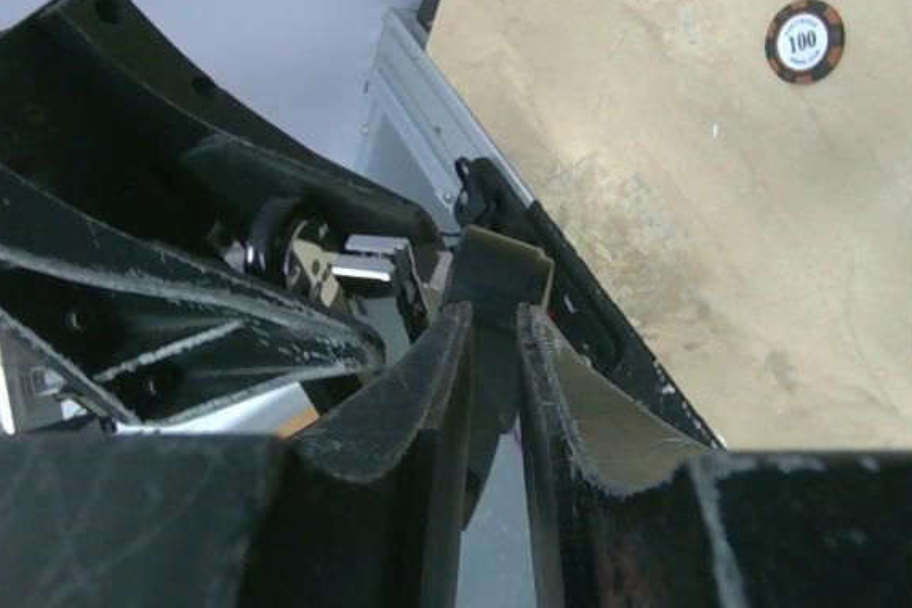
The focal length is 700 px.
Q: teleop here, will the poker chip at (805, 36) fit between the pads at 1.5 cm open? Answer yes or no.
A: no
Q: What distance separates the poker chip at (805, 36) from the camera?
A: around 33.1 cm
